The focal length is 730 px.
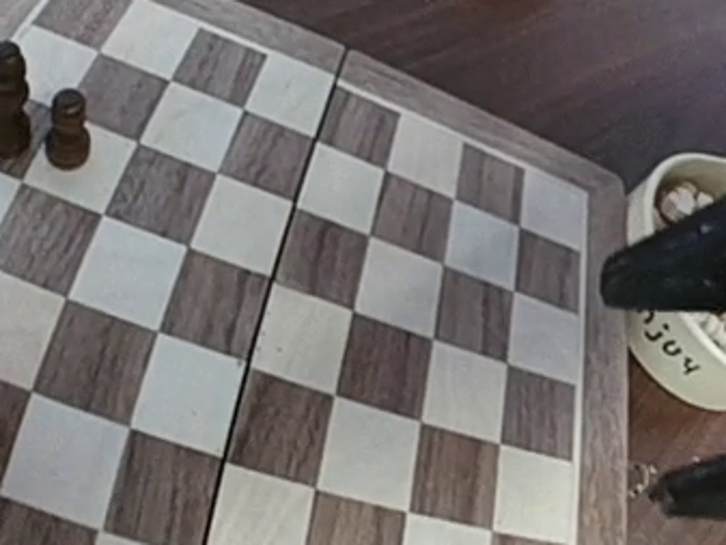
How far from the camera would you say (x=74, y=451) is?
18.9cm

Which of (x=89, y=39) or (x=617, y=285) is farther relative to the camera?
(x=89, y=39)

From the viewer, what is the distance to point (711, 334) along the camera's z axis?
30.3cm

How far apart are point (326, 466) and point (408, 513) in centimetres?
2.9

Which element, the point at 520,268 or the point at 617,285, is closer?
the point at 617,285

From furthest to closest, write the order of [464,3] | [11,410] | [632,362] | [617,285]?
[464,3] → [632,362] → [11,410] → [617,285]

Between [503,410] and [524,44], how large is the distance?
227 millimetres

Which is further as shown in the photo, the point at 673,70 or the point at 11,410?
the point at 673,70

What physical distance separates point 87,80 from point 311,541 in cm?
17.0

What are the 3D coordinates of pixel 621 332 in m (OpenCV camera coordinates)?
(0.104, 0.025, 0.279)

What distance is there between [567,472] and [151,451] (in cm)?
13.9

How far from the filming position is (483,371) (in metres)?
0.249

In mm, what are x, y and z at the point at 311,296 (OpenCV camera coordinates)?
(-17, 8, 237)

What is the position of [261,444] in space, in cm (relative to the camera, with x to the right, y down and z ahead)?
(-3.1, 5.0, 21.0)

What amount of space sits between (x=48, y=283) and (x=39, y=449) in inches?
1.94

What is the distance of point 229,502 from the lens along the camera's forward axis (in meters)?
0.198

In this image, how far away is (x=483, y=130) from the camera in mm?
302

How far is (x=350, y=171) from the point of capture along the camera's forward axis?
26.6cm

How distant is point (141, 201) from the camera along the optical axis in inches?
9.06

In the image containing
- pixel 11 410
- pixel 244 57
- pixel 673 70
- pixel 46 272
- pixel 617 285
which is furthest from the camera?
pixel 673 70

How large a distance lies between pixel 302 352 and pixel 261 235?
4.2 cm

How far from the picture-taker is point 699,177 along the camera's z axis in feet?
1.107

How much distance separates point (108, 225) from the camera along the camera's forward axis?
0.729ft
